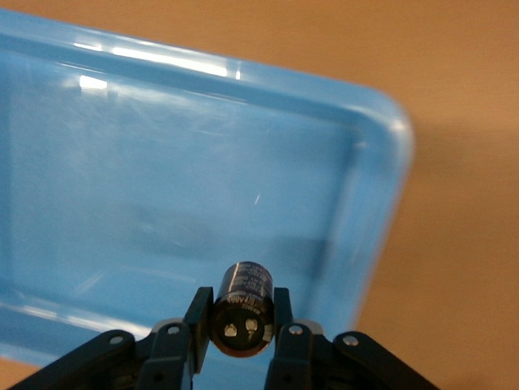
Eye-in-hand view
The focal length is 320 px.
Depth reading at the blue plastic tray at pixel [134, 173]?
Maybe 0.24 meters.
